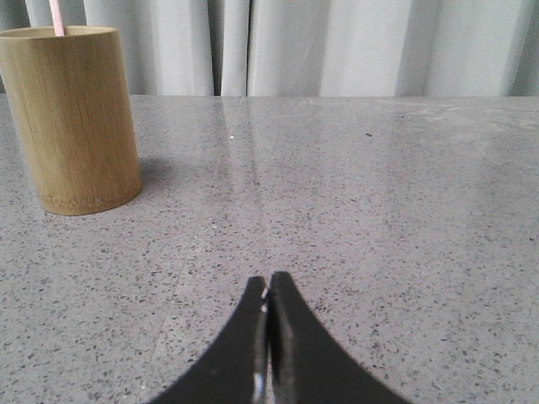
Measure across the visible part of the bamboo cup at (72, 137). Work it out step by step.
True size ≈ 12.5 cm
Endpoints: (56, 37), (85, 213)
Apparent size = √((85 − 56)² + (213 − 37)²) = 178 px
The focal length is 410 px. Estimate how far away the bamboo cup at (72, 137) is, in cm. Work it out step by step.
Depth = focal length × true size ÷ apparent size = 410 × 12.5 ÷ 178 = 28.8 cm
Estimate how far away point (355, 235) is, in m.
0.29
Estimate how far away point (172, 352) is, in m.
0.20
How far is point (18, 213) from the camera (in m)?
0.32
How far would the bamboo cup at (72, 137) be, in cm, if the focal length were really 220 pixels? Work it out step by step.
Depth = focal length × true size ÷ apparent size = 220 × 12.5 ÷ 178 = 15.4 cm
